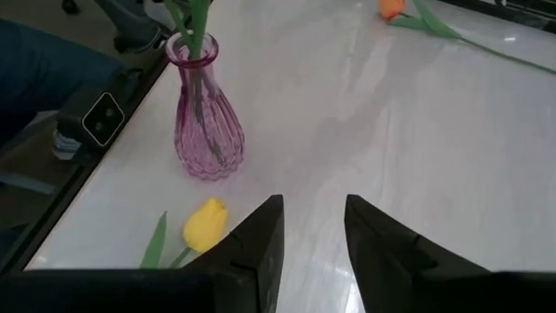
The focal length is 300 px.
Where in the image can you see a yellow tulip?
(206, 224)

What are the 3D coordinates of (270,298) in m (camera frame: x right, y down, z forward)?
(-0.002, 0.035, 0.073)

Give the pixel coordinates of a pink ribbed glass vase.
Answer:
(206, 119)

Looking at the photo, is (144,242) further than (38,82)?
No

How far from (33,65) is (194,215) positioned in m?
0.602

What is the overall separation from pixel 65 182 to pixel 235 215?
17.5cm

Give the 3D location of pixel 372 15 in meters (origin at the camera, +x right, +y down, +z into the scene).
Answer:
(0.156, -0.233, 0.492)

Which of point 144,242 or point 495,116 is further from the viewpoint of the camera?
point 495,116

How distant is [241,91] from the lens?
38.7 centimetres

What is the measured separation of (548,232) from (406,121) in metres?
0.196

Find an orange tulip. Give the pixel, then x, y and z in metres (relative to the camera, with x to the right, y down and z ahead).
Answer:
(391, 3), at (0.179, -0.242, 0.468)

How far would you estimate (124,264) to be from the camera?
10.55 inches

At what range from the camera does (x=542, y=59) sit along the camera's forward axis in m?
0.472

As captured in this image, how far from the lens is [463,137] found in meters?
0.379

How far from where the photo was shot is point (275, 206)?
0.093m

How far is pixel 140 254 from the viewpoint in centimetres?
27.4

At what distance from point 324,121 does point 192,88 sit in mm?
192

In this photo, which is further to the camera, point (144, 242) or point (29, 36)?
point (29, 36)

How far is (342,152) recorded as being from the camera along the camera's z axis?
1.156 feet

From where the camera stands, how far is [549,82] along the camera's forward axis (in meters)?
0.446
